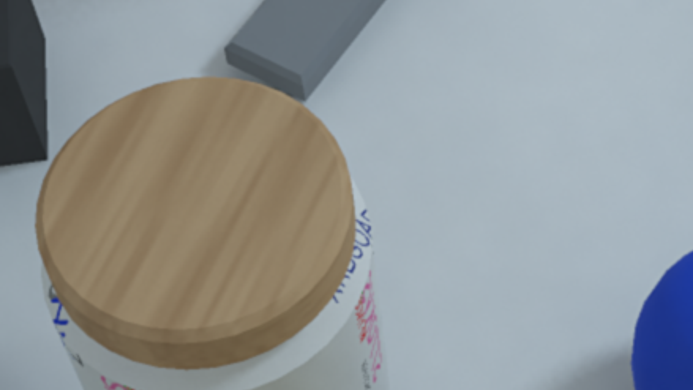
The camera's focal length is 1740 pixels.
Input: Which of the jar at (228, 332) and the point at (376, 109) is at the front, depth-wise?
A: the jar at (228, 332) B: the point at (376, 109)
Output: A
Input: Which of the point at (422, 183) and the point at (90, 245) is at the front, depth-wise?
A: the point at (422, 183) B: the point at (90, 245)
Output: B
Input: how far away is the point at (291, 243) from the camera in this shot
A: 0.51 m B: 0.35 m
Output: B
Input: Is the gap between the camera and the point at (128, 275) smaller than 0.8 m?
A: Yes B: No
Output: A
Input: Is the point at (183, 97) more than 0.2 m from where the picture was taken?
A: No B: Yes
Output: B
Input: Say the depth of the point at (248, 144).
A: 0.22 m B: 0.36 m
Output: B
